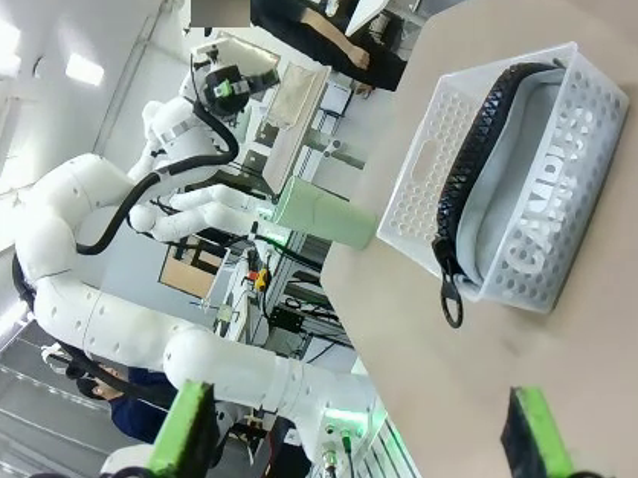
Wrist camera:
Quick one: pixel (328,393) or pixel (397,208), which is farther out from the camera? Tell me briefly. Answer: That's pixel (328,393).
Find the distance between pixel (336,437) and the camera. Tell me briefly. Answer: About 963 mm from the camera.
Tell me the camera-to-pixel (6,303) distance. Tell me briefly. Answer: 4409 mm from the camera.
